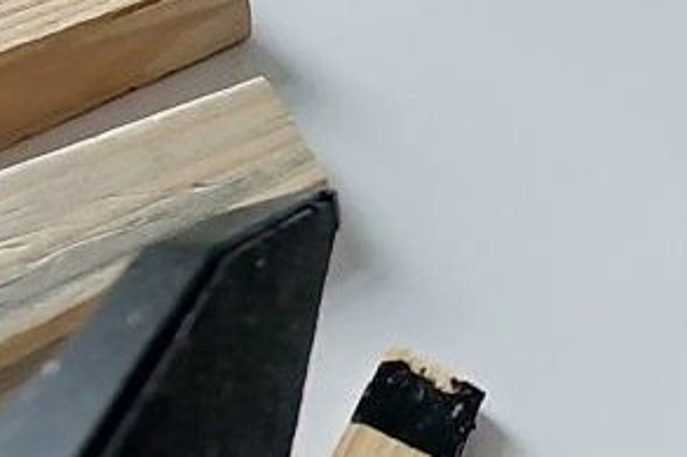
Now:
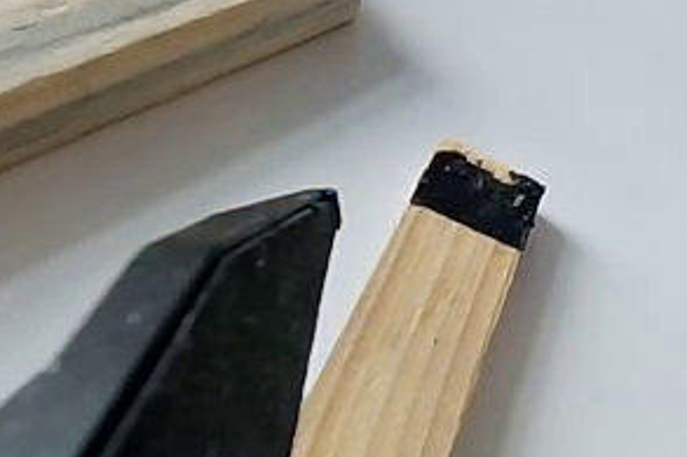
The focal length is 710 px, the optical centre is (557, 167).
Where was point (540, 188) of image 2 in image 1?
[480, 395]
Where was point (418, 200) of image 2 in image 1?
[359, 417]
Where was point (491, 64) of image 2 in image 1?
[450, 252]
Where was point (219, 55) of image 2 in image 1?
hidden
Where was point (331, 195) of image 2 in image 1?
on the gripper
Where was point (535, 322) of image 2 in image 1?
out of view
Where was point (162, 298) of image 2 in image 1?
on the gripper
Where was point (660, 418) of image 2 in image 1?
out of view
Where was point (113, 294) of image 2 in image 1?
on the gripper
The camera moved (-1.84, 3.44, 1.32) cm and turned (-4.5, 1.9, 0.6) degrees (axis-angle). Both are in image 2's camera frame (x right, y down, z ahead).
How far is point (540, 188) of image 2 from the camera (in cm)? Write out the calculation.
In image 1: (480, 395)
Lens distortion: small
Without the rotation = (480, 395) rotated by (4.5, -1.9, -0.6) degrees = (460, 337)
Parallax in y = 337 - 188 = 149 px
Pixels from centre = 337 - 167 = 170 px
Depth = (focal length * move down - pixels from centre * move ahead) / parallax = (710 * 3.44 - 170 * 1.32) / 149 = (2442.4 - 224.4) / 149 = 2218 / 149 = 14.9 cm
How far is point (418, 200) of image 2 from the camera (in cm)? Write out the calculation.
In image 1: (359, 417)
Lens distortion: small
Without the rotation = (359, 417) rotated by (4.5, -1.9, -0.6) degrees = (341, 360)
Parallax in y = 360 - 200 = 160 px
Pixels from centre = 360 - 167 = 193 px
Depth = (focal length * move down - pixels from centre * move ahead) / parallax = (710 * 3.44 - 193 * 1.32) / 160 = (2442.4 - 254.76) / 160 = 2187.64 / 160 = 13.7 cm
